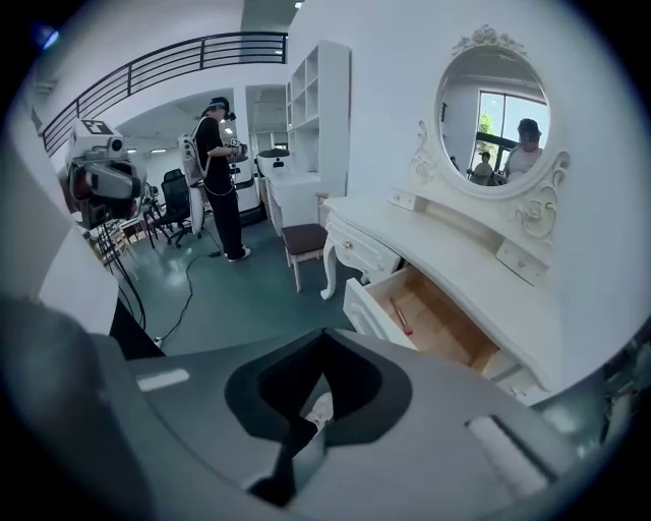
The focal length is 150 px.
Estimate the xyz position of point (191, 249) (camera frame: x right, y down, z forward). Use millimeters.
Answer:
(-1824, -90, 1672)

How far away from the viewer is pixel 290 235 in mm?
1142

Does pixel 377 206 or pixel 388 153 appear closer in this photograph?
pixel 377 206

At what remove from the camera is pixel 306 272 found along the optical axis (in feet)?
4.623

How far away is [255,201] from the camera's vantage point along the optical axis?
7.192ft

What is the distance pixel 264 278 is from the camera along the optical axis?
133.0 cm

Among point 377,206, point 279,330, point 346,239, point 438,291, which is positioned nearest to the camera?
point 438,291

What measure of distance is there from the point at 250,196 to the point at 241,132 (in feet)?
4.256

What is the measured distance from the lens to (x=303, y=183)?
3.711 ft

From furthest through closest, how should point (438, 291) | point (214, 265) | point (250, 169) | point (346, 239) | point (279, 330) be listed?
point (250, 169), point (214, 265), point (279, 330), point (346, 239), point (438, 291)

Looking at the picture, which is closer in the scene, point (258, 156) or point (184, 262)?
point (184, 262)

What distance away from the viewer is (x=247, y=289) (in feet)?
4.002

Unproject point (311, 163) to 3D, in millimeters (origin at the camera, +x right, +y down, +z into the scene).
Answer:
(-183, -1101, 1647)

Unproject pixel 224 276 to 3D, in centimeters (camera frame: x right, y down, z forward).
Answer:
(-100.2, 19.3, 132.5)

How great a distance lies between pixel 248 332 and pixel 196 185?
1.207 metres

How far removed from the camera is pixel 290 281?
1.311 metres

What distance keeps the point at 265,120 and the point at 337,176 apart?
4906mm

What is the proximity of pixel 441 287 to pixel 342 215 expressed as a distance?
1.422 ft

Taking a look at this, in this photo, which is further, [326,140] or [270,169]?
[270,169]

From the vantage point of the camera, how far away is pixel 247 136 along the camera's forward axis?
2.121 m

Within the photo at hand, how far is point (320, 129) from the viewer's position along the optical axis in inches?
37.45

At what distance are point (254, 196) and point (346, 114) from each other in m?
1.755

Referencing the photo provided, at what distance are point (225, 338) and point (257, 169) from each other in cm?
235.8
